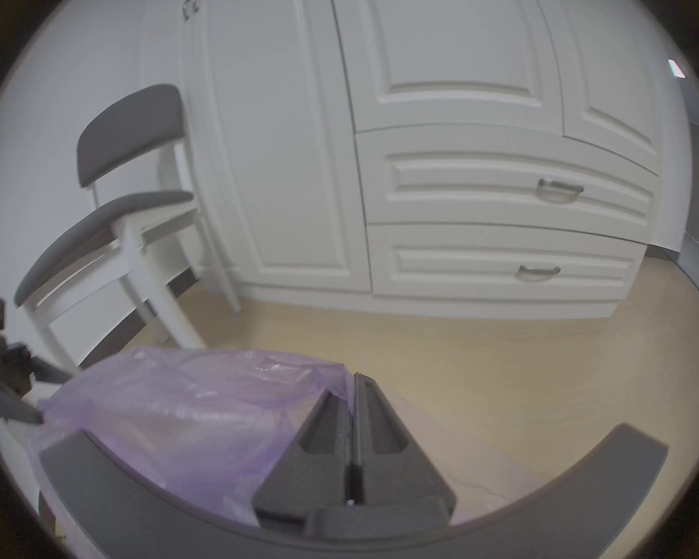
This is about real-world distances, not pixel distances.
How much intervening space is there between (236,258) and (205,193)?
0.23 meters

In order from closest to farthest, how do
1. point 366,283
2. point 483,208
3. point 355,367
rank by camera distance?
point 483,208, point 355,367, point 366,283

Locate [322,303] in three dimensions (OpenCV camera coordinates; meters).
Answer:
(-0.084, 0.073, 0.600)

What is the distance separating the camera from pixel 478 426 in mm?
260

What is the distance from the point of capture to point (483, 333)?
42.7 centimetres

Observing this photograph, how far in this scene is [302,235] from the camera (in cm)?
47.2

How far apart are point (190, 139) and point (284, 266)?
485 mm

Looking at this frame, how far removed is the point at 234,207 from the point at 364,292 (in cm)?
43.1

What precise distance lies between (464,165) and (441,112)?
0.327 feet

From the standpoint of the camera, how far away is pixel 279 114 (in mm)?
316

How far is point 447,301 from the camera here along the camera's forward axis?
0.47 metres

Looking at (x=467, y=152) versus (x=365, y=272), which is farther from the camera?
(x=365, y=272)

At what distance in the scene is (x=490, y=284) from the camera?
1.284 ft

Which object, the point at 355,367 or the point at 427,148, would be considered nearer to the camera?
the point at 427,148

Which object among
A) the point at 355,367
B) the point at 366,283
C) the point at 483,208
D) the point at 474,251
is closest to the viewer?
the point at 483,208

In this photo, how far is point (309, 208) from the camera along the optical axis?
42.5 centimetres

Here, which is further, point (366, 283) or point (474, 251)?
point (366, 283)

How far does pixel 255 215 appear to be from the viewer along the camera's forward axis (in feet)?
1.57

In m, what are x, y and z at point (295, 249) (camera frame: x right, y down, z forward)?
(-0.141, -0.080, 0.501)

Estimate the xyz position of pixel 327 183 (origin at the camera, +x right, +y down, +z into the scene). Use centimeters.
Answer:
(-4.5, -19.8, 38.1)

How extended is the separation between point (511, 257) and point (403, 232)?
0.24 metres

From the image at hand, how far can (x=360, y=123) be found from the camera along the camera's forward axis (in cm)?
29.6

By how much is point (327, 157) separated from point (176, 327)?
40.1cm
